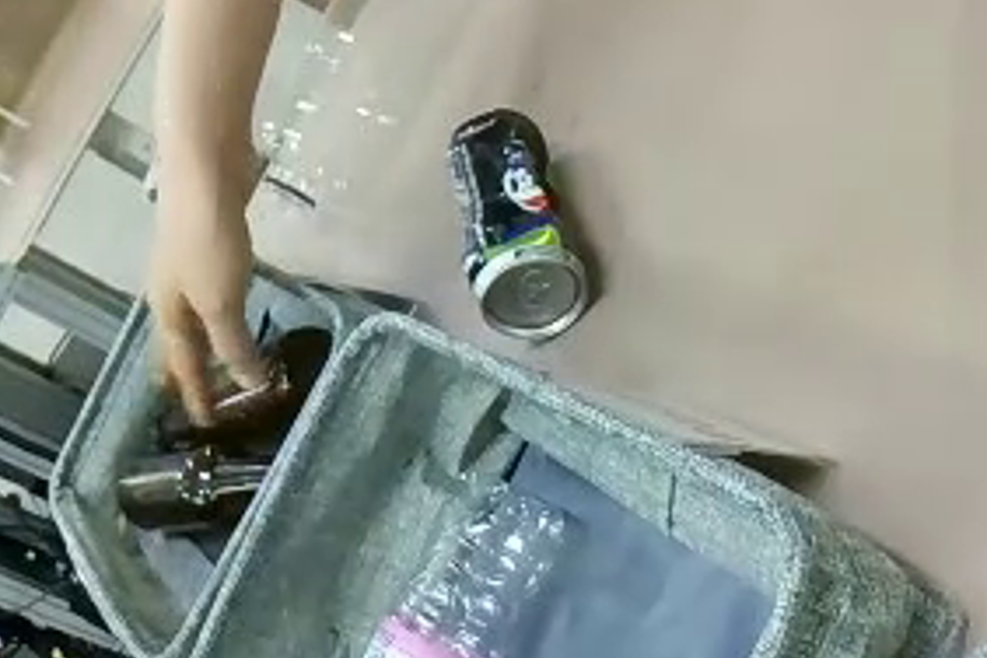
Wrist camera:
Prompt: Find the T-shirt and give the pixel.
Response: T-shirt not visible

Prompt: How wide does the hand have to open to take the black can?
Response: 0.051 metres

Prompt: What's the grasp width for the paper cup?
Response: not in view

